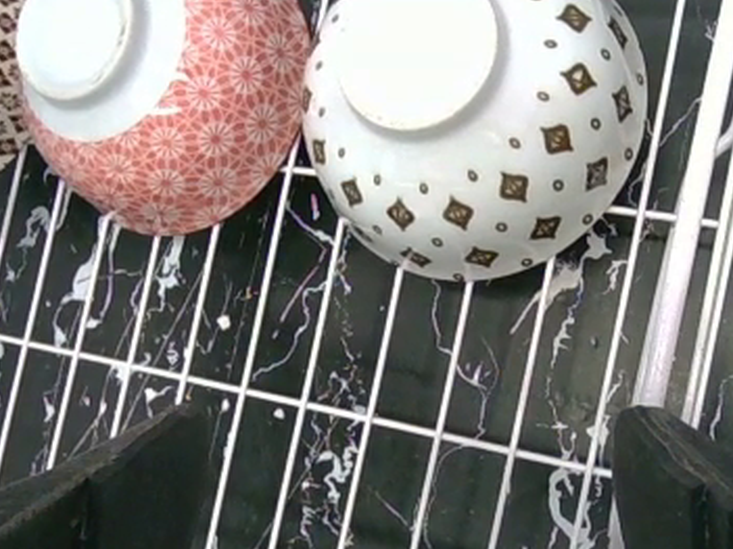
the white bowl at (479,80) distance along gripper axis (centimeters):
10.8
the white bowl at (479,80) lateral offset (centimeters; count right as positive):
+1.6
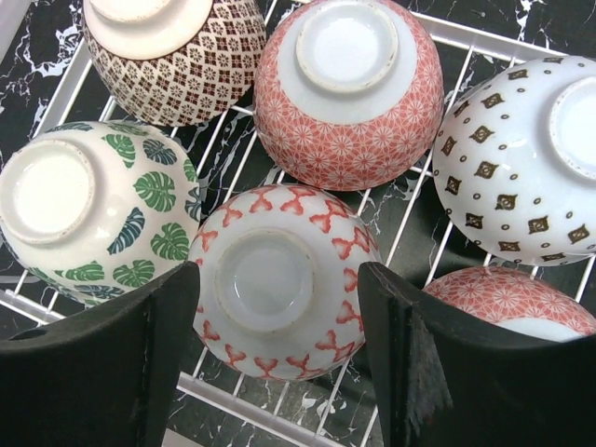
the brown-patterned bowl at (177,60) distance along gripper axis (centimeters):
11.4
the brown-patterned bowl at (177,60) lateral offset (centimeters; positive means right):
-5.6
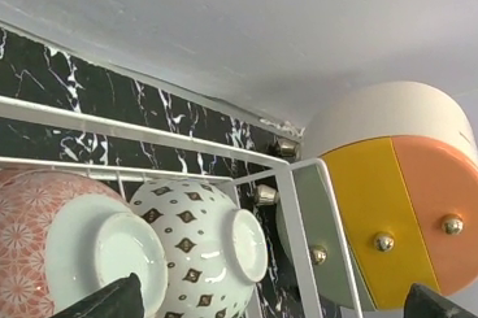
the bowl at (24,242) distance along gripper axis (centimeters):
4.0
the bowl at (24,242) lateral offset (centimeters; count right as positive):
-9.7
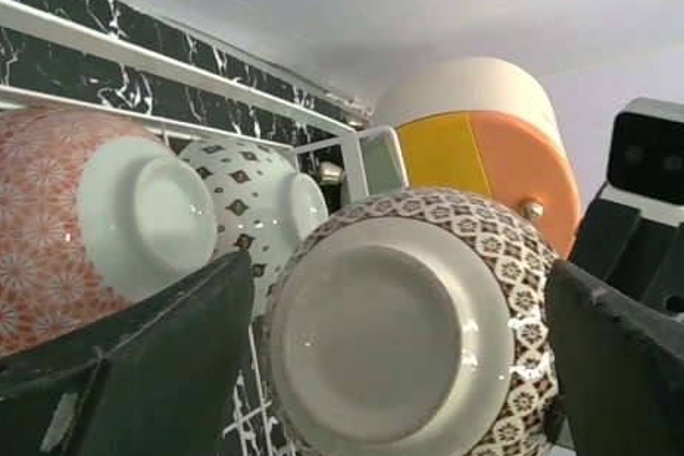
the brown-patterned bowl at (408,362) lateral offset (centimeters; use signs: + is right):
+0.3
